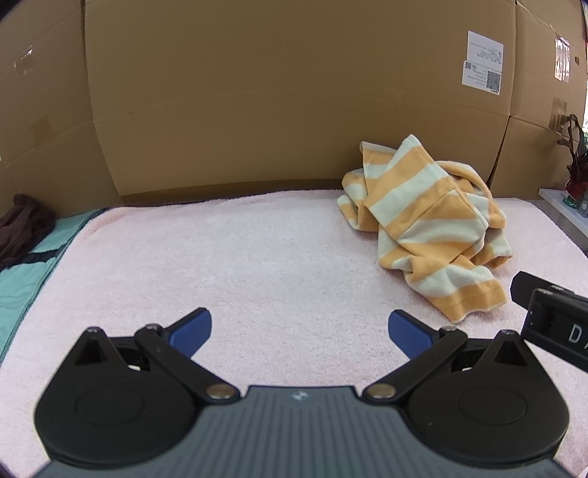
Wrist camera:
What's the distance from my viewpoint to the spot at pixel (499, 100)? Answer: 12.2 in
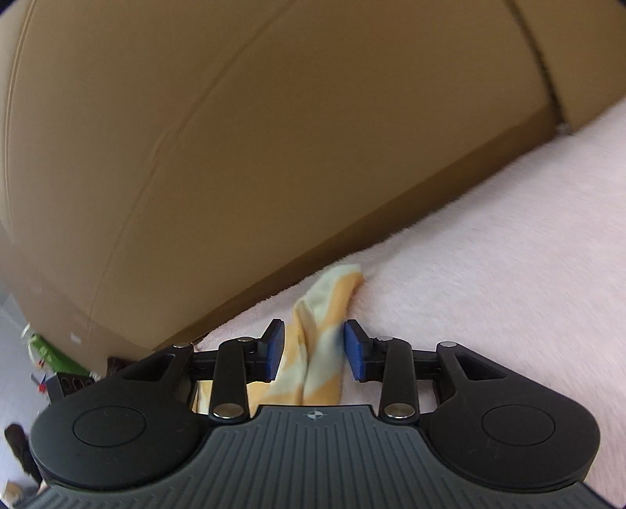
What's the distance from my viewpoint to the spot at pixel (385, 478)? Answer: 1.5 in
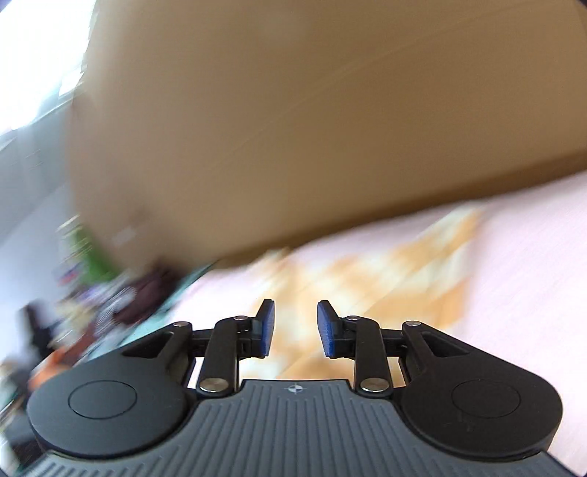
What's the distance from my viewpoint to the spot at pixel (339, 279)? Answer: 10.7 in
